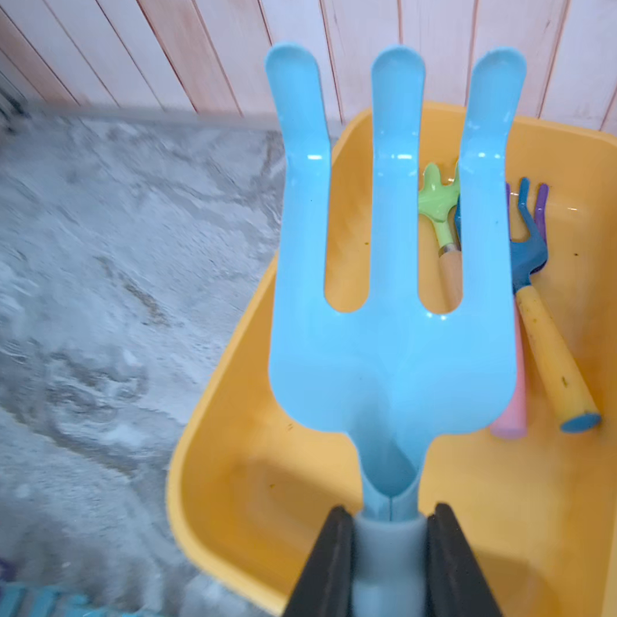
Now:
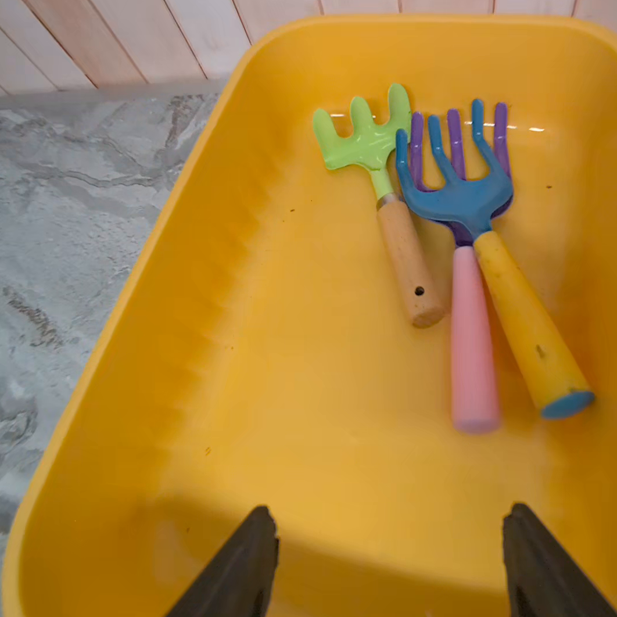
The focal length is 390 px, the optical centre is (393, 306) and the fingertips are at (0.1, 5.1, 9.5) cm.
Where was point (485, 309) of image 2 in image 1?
[521, 344]
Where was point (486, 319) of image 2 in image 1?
[521, 352]
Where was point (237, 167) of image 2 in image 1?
[338, 208]
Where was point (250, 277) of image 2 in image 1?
[332, 294]
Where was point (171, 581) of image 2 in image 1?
[263, 520]
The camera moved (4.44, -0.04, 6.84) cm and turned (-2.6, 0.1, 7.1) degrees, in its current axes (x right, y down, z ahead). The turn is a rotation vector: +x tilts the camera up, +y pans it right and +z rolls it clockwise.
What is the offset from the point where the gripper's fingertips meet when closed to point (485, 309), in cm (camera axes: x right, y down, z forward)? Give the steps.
In image 1: (521, 344)
Lens distortion: small
Without the rotation = (521, 344) rotated by (2.6, -0.1, -7.1) degrees = (523, 310)
Shift in x = 523 - 485 = 38 px
Pixels from centre = 523 - 393 = 130 px
Depth = (focal length · move right - pixels from centre · move ahead) / shift = (390 · 4.44 - 130 · 6.84) / 38 = (1731.6 - 889.2) / 38 = 842.4 / 38 = 22.2 cm
Right of the camera = (x - centre x) · depth / focal length = (485 - 393) · 22.2 / 390 = 5.2 cm
Down from the camera = (y - centre y) · depth / focal length = (309 - 306) · 22.2 / 390 = 0.2 cm
From the fingertips = (right, down, depth) - fingertips = (5.2, 0.2, 22.2) - (0.1, 5.1, 9.5) = (5.1, -4.9, 12.7) cm
Would closing now pinch that exact spot? no
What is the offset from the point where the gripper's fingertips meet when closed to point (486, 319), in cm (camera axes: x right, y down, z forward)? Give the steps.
In image 1: (521, 352)
Lens distortion: small
Without the rotation = (521, 352) rotated by (2.6, -0.1, -7.1) degrees = (523, 318)
Shift in x = 523 - 486 = 37 px
Pixels from centre = 523 - 393 = 130 px
Depth = (focal length · move right - pixels from centre · move ahead) / shift = (390 · 4.44 - 130 · 6.84) / 37 = (1731.6 - 889.2) / 37 = 842.4 / 37 = 22.8 cm
Right of the camera = (x - centre x) · depth / focal length = (486 - 393) · 22.8 / 390 = 5.4 cm
Down from the camera = (y - centre y) · depth / focal length = (319 - 306) · 22.8 / 390 = 0.8 cm
From the fingertips = (right, down, depth) - fingertips = (5.4, 0.8, 22.8) - (0.1, 5.1, 9.5) = (5.3, -4.3, 13.3) cm
Would closing now pinch that exact spot? no
